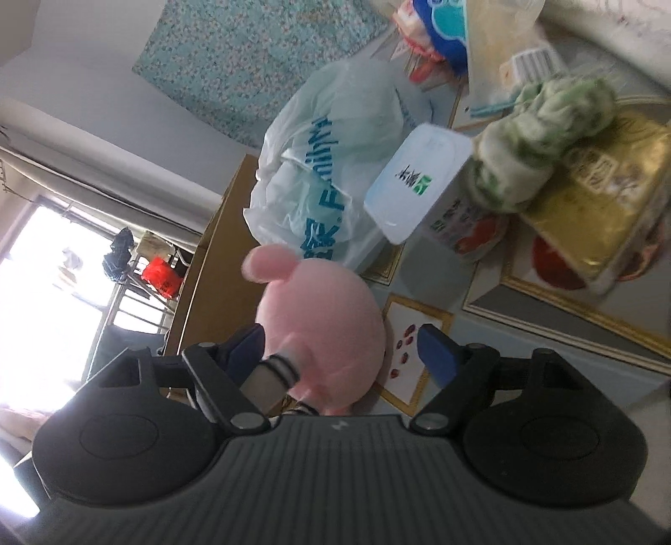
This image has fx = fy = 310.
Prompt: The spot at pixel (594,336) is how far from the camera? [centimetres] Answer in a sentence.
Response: The spot at pixel (594,336) has a depth from the camera of 9.6 centimetres.

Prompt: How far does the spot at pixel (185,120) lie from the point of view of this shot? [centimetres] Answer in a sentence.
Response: The spot at pixel (185,120) lies at roughly 173.2 centimetres from the camera.

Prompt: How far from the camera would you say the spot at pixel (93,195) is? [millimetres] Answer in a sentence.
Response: The distance between the lens and the spot at pixel (93,195) is 1437 millimetres.

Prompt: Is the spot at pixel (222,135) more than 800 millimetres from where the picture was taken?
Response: yes

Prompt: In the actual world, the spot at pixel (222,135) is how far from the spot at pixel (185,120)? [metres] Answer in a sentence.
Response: A straight line from the spot at pixel (222,135) to the spot at pixel (185,120) would be 0.285 metres long.

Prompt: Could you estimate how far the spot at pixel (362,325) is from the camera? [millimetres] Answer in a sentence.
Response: The camera is separated from the spot at pixel (362,325) by 185 millimetres.

